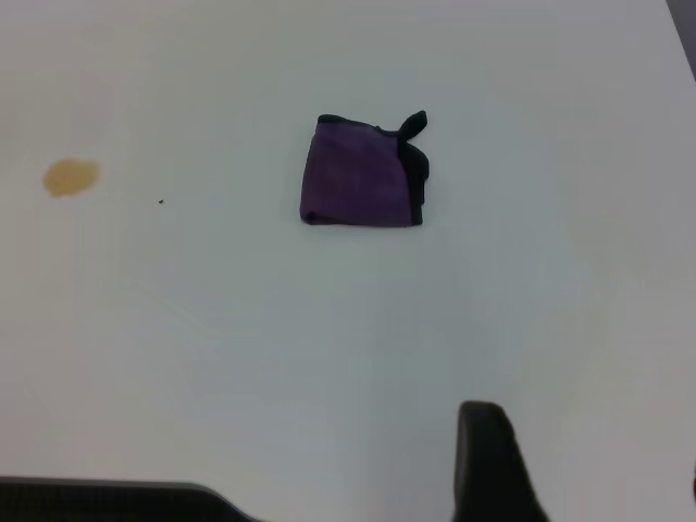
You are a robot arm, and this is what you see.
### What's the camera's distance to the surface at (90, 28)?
approximately 28.9 in

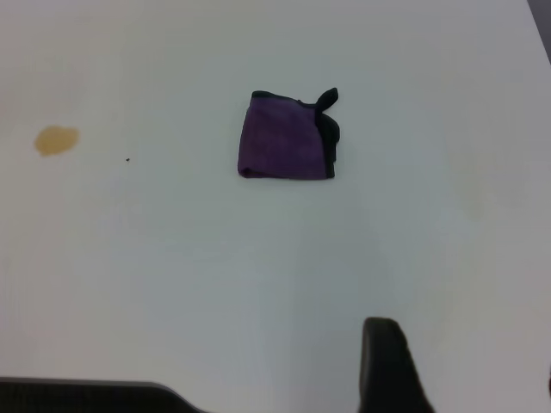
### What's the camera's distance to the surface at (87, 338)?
approximately 19.3 in

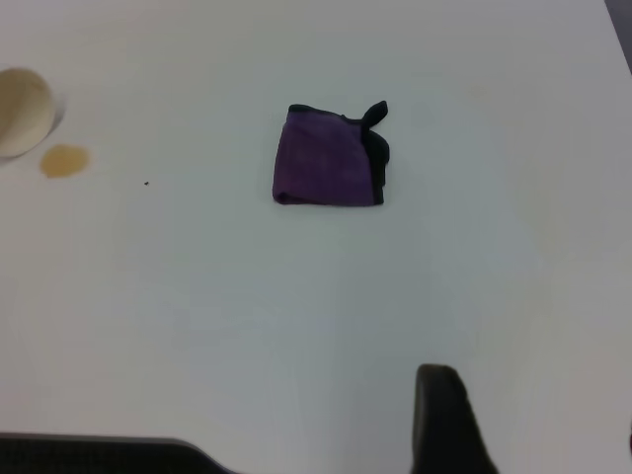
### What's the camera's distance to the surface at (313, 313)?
approximately 20.8 in

